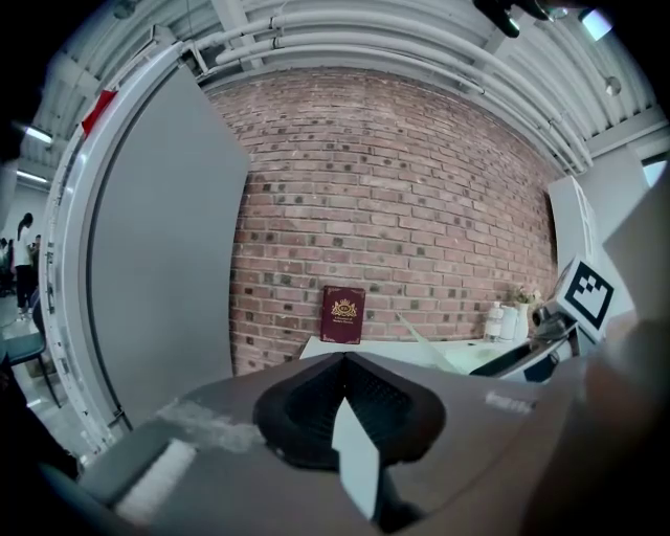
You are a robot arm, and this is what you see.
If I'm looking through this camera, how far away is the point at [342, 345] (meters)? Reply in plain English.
The estimated depth of the point at [342, 345] from the camera is 0.563 m.
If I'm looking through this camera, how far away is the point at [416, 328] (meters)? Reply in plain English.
The estimated depth of the point at [416, 328] from the camera is 0.631 m.
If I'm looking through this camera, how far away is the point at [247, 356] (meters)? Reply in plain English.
The estimated depth of the point at [247, 356] from the camera is 0.624 m.
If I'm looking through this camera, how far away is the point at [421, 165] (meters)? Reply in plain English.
The estimated depth of the point at [421, 165] from the camera is 0.635 m.
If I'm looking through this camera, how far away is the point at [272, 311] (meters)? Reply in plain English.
The estimated depth of the point at [272, 311] from the camera is 0.628 m.
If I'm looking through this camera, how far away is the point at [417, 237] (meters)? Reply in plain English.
The estimated depth of the point at [417, 237] from the camera is 0.634 m.
